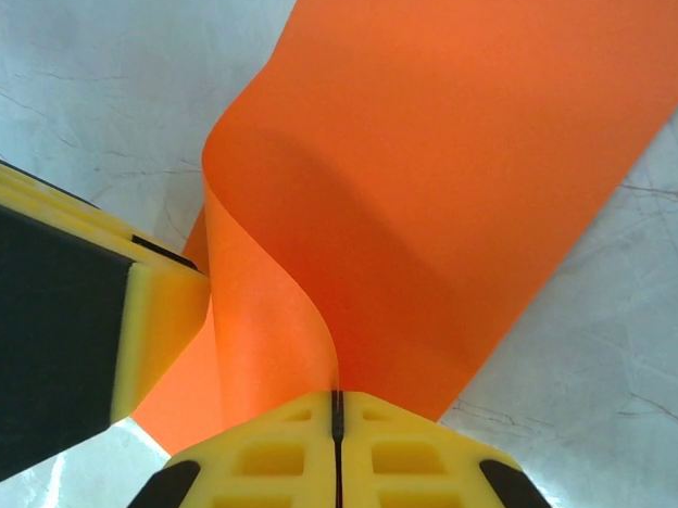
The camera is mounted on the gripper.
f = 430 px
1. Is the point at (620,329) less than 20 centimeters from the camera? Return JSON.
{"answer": true}
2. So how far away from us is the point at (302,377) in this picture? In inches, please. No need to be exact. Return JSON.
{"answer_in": 4}
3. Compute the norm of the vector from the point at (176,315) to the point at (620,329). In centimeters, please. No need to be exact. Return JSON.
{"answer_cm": 10}
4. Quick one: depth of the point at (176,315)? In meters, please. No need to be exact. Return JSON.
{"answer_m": 0.10}
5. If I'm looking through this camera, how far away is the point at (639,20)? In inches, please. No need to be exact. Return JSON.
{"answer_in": 4}
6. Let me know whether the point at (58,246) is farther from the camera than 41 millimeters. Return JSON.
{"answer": true}
